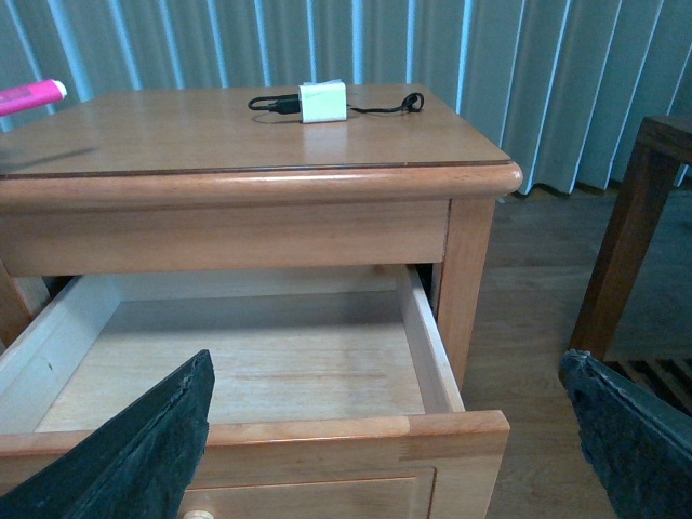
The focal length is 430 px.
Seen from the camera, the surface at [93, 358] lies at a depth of 43.9 cm.
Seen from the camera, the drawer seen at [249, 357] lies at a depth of 43.5 cm.
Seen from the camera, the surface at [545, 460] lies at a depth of 65.7 cm.
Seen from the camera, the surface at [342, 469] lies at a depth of 24.5 cm.
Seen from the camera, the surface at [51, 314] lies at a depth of 38.9 cm.
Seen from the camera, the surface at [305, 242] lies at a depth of 35.8 cm.
